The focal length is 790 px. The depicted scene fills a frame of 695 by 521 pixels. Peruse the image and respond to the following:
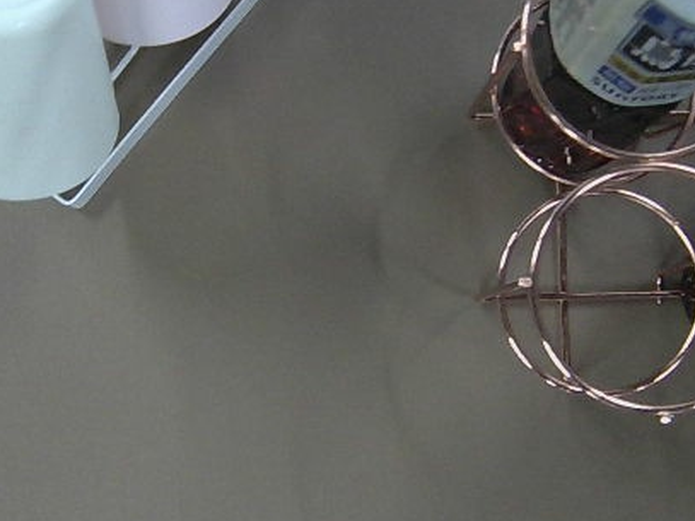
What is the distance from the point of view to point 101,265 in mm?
387

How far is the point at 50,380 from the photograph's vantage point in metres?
0.382

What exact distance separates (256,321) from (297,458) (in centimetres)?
6.9

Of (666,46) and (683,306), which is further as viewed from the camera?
(683,306)

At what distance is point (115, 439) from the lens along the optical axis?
38.0 cm

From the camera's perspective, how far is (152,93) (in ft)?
1.285

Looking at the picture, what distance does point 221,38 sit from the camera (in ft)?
1.290

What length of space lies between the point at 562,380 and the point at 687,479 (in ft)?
0.247

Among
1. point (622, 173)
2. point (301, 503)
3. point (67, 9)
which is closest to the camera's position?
point (67, 9)

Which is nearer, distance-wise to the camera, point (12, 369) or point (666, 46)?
point (666, 46)

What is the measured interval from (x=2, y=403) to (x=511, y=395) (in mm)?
247

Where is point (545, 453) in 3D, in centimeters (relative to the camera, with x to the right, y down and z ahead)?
(9.5, 9.2, 38.2)

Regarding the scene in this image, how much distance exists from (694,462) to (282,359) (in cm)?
20.2

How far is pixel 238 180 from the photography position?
1.284 ft

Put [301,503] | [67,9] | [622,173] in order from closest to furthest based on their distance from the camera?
[67,9] < [622,173] < [301,503]

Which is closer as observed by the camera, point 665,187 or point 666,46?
point 666,46

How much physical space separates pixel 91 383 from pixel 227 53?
0.176 meters

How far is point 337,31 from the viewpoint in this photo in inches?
15.65

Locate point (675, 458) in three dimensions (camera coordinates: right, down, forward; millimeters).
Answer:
(156, 94, 382)

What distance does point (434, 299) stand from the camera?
0.387m

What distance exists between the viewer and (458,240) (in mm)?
390

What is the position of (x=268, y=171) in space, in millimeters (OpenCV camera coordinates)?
(-39, -44, 392)
